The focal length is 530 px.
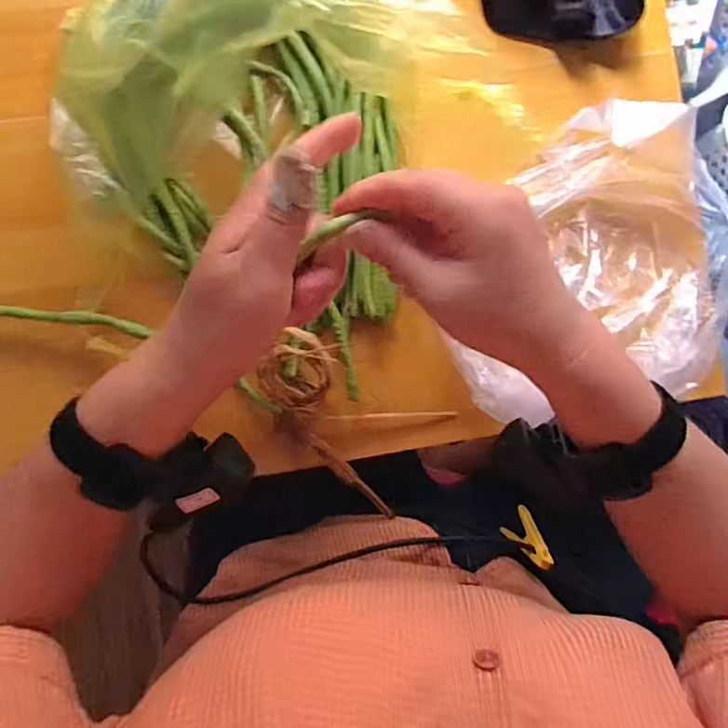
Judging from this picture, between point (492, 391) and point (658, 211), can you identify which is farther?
point (658, 211)

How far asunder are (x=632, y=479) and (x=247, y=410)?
0.266 meters

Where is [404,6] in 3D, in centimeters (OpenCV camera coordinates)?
(2.1, -18.7, 27.9)

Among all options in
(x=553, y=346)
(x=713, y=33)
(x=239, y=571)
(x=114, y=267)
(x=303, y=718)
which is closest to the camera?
(x=303, y=718)

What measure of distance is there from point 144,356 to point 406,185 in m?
0.154

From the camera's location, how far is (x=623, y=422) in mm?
275

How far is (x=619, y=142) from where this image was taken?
0.417 meters

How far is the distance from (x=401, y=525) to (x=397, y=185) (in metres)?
0.280

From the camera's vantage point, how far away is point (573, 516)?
18.57 inches

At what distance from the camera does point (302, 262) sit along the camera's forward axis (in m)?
0.283

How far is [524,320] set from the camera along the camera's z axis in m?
0.262

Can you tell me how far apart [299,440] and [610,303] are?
0.274 meters

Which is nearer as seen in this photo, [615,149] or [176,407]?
[176,407]

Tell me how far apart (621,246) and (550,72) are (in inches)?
6.16

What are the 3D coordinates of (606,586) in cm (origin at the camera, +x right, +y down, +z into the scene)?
(20.7, 19.0, 45.5)

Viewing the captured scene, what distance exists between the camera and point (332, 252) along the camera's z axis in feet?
0.914

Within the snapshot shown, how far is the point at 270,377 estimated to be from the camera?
396 mm

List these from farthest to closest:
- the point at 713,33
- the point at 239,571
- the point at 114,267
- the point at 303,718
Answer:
the point at 713,33 → the point at 239,571 → the point at 114,267 → the point at 303,718

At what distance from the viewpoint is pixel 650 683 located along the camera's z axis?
0.863 feet

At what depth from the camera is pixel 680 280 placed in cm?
45.0

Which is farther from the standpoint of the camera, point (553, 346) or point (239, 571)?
point (239, 571)

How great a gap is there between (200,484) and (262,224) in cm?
15.9

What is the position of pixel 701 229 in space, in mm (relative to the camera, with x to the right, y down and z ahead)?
(282, -112, 446)
